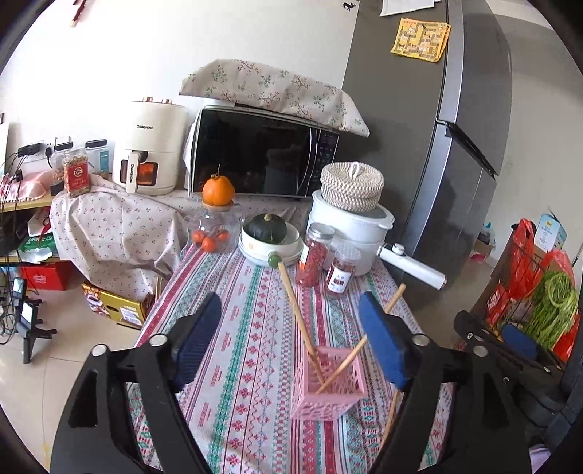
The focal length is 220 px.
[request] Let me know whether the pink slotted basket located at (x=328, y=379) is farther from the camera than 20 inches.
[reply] No
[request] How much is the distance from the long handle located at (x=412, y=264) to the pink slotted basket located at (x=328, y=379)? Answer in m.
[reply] About 0.410 meters
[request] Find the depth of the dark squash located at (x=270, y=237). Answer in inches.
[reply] About 21.3 inches
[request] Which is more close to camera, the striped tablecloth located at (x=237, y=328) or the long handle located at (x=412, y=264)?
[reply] The striped tablecloth
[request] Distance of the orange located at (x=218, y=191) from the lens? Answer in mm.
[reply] About 507 millimeters
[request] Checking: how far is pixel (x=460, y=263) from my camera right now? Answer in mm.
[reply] About 1027 millimeters
